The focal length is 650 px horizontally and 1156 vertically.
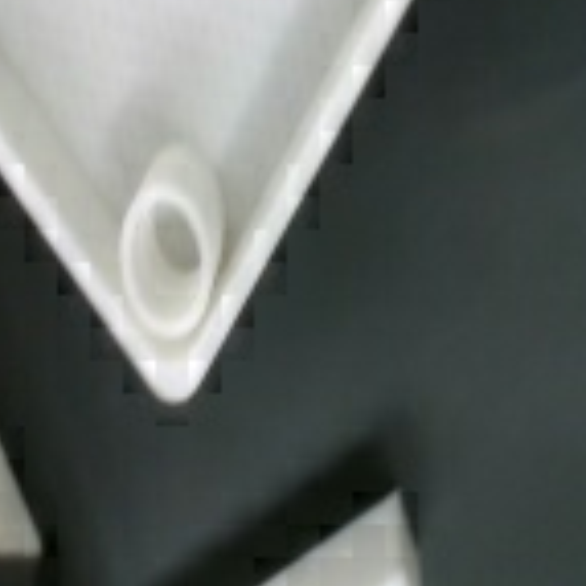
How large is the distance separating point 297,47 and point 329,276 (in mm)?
53

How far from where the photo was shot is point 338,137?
0.24 meters

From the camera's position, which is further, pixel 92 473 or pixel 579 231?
pixel 92 473

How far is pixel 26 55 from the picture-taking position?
0.24 meters

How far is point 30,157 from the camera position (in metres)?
0.23

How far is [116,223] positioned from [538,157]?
0.526 ft

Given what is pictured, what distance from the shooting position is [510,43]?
0.23 meters

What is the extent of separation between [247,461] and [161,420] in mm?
38

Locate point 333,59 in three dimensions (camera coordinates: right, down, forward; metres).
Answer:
(0.015, -0.047, 0.231)

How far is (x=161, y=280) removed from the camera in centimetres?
24.6

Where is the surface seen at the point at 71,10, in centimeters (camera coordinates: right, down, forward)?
(-8.1, -5.8, 23.6)

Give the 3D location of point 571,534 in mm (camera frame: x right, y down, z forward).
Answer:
(115, 56, 271)

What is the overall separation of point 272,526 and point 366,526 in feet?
0.14

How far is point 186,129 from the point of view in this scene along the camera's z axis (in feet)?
0.80

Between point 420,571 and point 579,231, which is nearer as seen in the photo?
point 579,231

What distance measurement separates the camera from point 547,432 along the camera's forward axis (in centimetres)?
26.1

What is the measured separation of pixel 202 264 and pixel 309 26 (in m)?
0.06

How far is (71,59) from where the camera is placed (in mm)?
240

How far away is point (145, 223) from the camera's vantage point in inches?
9.28

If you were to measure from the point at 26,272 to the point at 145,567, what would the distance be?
0.09 metres

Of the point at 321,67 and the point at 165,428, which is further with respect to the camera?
the point at 165,428
